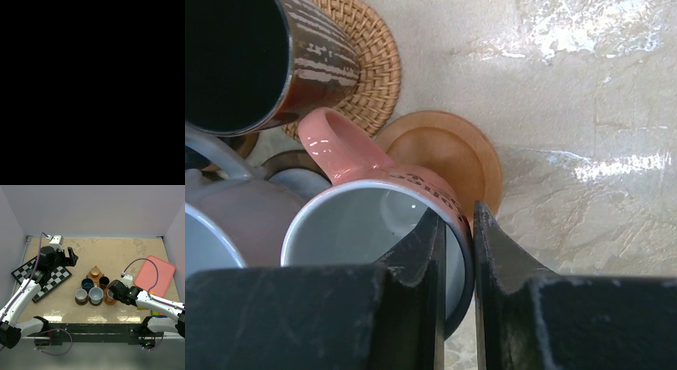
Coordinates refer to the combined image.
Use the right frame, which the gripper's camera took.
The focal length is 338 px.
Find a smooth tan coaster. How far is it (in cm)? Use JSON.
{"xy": [440, 151], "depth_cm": 20.8}
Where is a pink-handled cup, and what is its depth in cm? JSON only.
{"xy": [367, 224], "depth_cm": 16.0}
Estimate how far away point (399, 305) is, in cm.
4.5
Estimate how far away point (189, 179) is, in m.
0.154
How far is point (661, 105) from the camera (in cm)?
18.6
